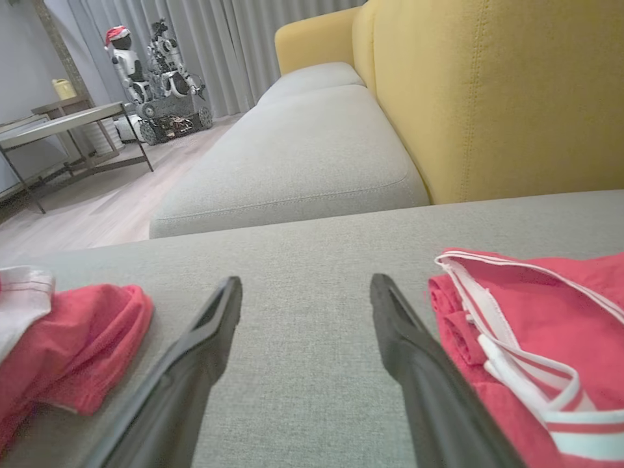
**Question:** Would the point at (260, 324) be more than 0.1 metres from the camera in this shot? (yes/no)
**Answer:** Yes

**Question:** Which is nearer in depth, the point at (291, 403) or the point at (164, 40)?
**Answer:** point at (291, 403)

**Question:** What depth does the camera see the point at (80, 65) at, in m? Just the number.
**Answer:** 3.214

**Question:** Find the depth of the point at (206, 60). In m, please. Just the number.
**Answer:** 3.447

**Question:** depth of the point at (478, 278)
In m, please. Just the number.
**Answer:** 0.224

